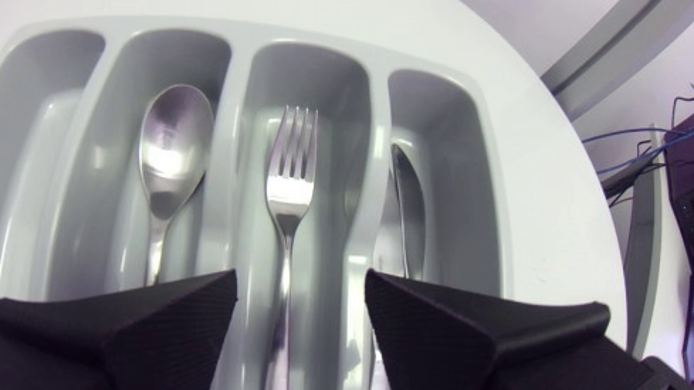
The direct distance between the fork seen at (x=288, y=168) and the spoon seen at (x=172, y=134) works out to 6.4cm.
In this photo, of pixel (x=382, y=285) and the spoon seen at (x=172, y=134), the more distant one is the spoon seen at (x=172, y=134).
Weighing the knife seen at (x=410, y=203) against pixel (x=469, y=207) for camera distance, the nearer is pixel (x=469, y=207).
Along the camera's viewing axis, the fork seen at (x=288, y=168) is 16.9cm out.
